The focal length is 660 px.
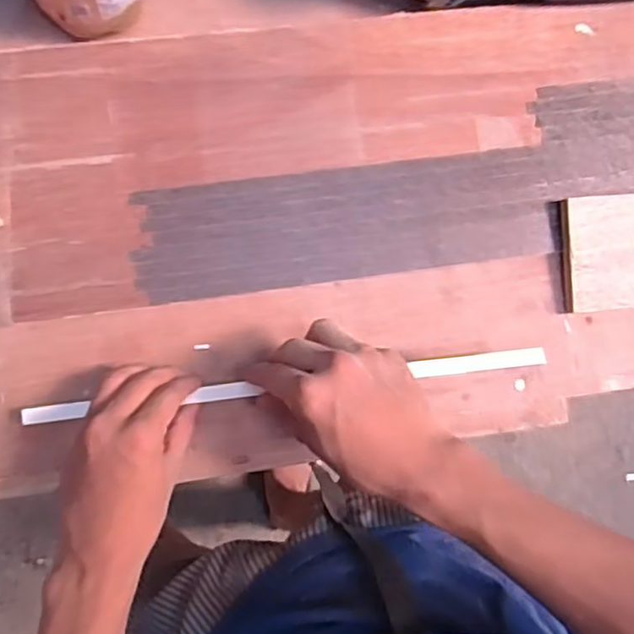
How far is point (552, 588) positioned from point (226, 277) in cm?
29.8

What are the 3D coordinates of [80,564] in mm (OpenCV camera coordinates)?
(-142, 148, 389)

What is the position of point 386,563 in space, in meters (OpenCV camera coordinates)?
(0.050, 0.180, 0.489)

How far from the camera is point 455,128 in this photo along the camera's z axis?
0.529m

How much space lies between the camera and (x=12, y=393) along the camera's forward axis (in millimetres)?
479

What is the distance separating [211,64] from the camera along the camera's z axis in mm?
505

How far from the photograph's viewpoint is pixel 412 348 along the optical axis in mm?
526

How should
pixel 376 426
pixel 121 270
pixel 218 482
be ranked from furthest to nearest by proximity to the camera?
pixel 218 482
pixel 121 270
pixel 376 426

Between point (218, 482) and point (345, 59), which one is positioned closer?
point (345, 59)

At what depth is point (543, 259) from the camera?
1.767ft

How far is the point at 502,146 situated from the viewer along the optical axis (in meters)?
0.536

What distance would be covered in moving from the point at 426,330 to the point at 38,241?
0.303 m

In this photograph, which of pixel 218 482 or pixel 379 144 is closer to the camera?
pixel 379 144

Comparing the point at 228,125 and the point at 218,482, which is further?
the point at 218,482

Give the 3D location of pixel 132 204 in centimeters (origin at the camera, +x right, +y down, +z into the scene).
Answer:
(-13.9, -8.5, 49.0)

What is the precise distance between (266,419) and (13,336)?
0.642 ft

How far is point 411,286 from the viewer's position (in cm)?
52.6

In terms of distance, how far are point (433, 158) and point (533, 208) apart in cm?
9.0

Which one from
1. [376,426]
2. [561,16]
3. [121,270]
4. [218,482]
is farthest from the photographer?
[218,482]

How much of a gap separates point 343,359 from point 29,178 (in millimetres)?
278

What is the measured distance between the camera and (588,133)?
548 millimetres

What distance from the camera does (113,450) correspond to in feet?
1.318

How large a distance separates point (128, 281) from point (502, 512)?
0.304m
